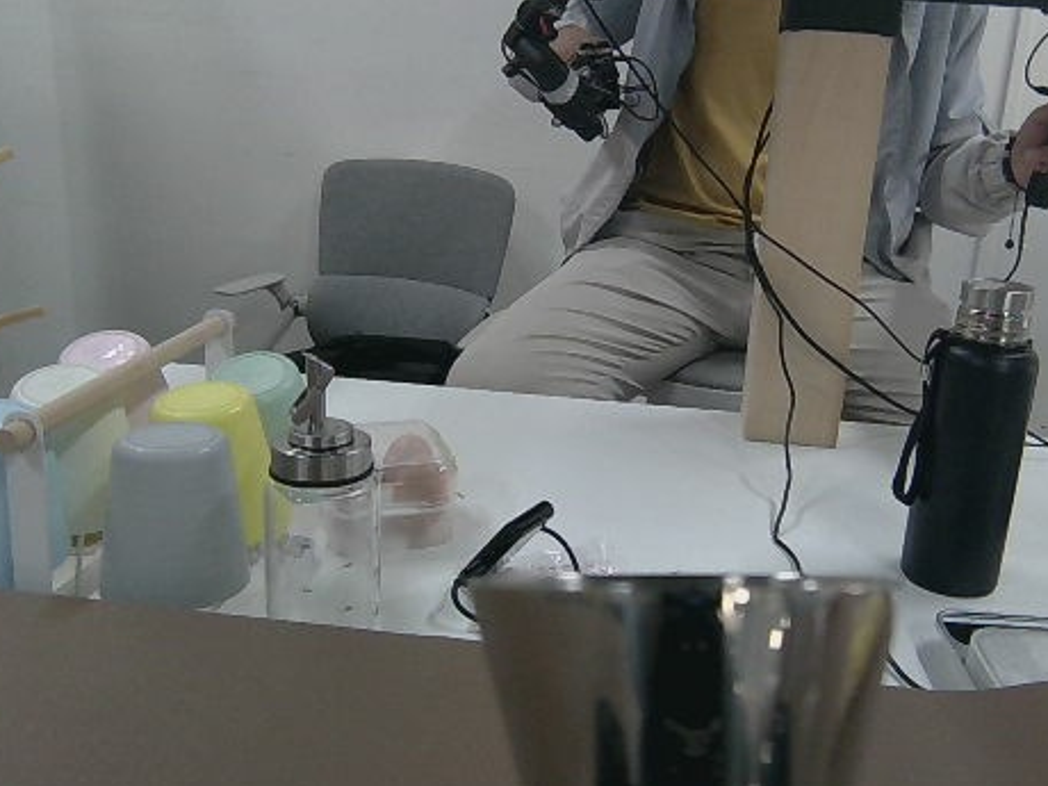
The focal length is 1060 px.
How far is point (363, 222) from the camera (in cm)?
221.1
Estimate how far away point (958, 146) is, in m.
1.383
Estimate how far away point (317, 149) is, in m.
2.306
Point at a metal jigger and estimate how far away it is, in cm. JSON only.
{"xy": [684, 711], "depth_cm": 13.1}
